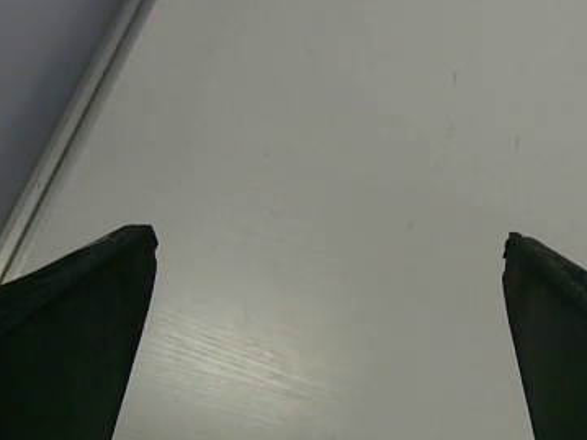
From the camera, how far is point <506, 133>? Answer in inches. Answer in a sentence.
Judging by eye, point <506, 133> is 22.8 inches from the camera.
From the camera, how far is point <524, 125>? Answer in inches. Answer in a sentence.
Point <524, 125> sits 23.0 inches from the camera.
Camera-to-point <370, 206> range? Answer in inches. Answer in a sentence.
From the viewpoint of this photo, point <370, 206> is 21.7 inches away.
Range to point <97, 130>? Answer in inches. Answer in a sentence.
The z-distance from the camera to point <97, 130> is 22.3 inches.
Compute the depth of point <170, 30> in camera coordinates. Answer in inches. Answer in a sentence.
From the viewpoint of this photo, point <170, 30> is 23.7 inches away.
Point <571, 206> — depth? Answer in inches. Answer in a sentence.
The depth at point <571, 206> is 22.0 inches.
